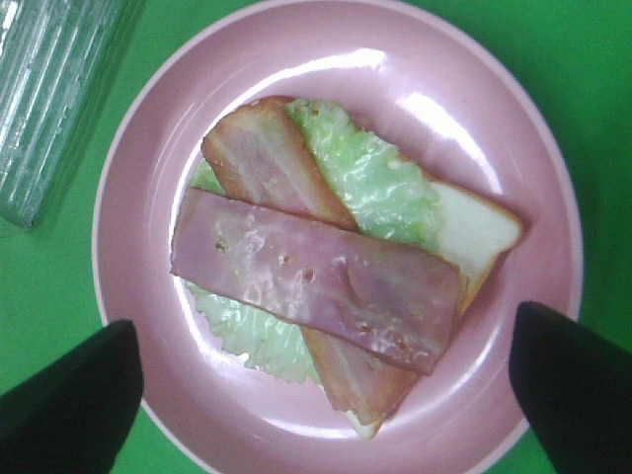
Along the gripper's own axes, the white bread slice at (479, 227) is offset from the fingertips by 63 millimeters right, 3 millimeters up and 70 millimeters forward.
